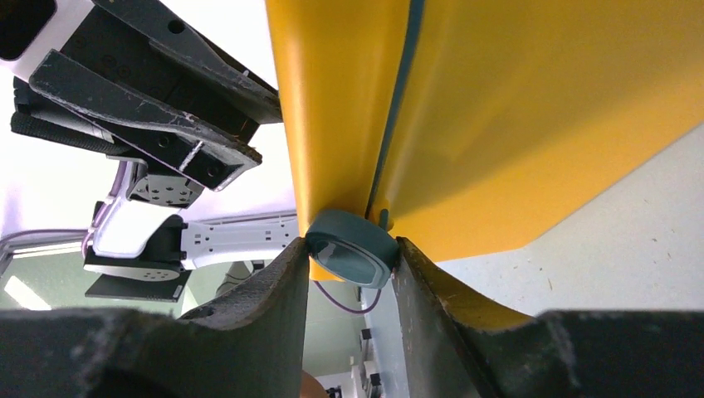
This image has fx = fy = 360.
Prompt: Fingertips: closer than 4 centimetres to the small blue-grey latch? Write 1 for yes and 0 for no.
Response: 1

